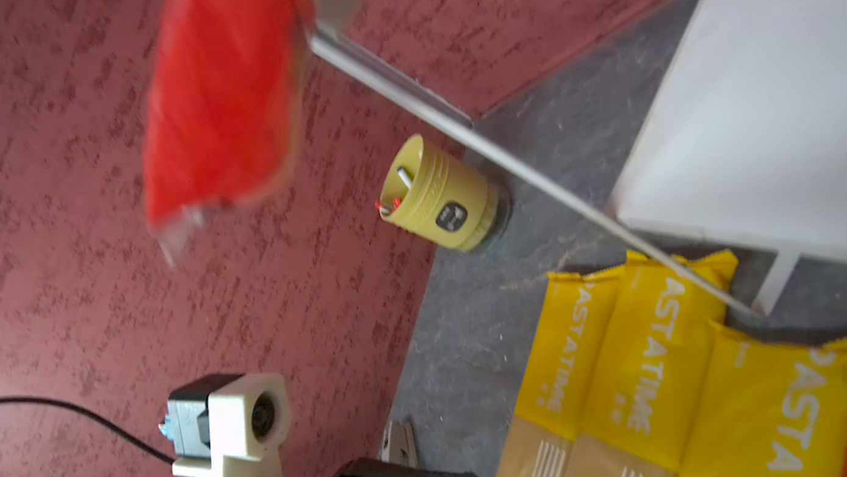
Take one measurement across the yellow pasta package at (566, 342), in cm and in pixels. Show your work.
Physical span ≈ 14.3 cm
Edges: (543, 426), (585, 275)
Span in pixels = √((585 - 543)² + (426 - 275)²) = 157 px
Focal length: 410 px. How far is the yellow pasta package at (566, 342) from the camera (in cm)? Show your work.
Depth = focal length · physical span / span in pixels = 410 · 14.3 / 157 = 37.3 cm
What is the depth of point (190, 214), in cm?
8.0
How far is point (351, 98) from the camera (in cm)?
74.9
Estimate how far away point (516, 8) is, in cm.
54.7
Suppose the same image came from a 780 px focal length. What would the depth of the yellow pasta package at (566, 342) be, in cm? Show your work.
Depth = focal length · physical span / span in pixels = 780 · 14.3 / 157 = 71.0 cm
